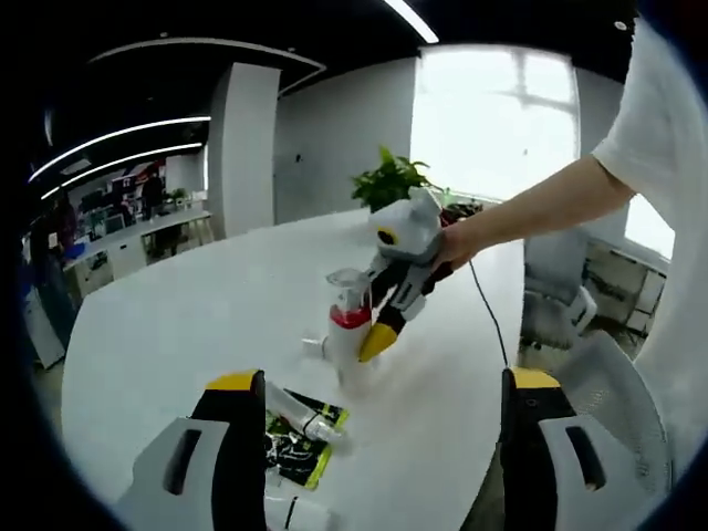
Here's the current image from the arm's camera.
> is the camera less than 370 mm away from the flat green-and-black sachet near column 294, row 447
Yes.
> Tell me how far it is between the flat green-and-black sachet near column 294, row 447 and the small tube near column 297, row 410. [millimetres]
Approx. 47 mm.
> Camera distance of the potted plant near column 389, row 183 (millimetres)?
Approx. 944 mm.
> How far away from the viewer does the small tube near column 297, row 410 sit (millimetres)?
Approx. 219 mm.
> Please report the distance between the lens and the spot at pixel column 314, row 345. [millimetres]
Approx. 337 mm.
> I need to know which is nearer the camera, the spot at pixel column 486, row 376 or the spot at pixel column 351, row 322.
The spot at pixel column 351, row 322.
